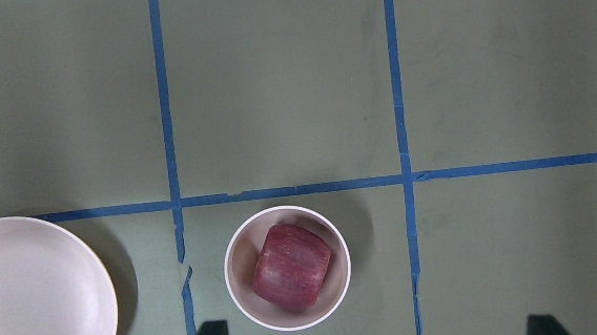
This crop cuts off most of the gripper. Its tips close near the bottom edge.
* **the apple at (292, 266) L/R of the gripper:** Left
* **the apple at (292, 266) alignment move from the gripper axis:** Left: 2 inches, down: 3 inches
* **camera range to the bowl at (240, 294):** 19 inches
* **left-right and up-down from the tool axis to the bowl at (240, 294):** Left: 4 inches, down: 4 inches
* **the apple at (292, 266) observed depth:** 18 inches
